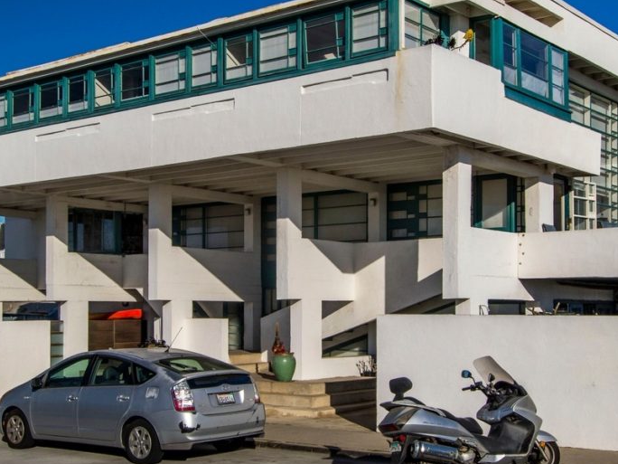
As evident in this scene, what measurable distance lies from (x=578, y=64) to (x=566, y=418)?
42.2 feet

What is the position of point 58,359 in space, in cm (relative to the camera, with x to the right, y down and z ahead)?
(-642, 326, 2487)

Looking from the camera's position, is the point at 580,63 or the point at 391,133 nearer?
the point at 391,133

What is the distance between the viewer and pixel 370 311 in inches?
888

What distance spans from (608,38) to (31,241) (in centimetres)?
2127

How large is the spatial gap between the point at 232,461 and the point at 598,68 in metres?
15.8

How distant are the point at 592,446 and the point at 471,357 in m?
2.19

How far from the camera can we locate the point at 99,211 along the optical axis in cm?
3047

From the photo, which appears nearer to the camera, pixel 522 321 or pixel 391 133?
pixel 522 321

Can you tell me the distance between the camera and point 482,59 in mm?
20866

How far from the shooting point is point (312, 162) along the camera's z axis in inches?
824

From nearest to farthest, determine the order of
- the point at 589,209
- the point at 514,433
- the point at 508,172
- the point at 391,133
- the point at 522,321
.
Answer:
the point at 514,433
the point at 522,321
the point at 391,133
the point at 508,172
the point at 589,209

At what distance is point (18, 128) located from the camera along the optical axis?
977 inches

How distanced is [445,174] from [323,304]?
6.61 meters

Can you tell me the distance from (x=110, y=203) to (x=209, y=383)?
54.8ft

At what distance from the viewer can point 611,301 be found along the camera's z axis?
2343 cm

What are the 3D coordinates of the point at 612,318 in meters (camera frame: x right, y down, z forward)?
(4.15, 1.19, 13.39)

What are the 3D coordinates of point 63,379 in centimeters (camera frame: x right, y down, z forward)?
(-356, 213, 1409)

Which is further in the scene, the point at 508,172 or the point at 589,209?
the point at 589,209

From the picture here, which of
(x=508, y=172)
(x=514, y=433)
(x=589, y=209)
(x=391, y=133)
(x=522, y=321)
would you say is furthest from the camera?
(x=589, y=209)

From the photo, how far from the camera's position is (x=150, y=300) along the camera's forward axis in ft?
80.3

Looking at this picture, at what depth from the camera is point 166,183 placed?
24419mm

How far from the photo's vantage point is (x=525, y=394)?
11397 mm
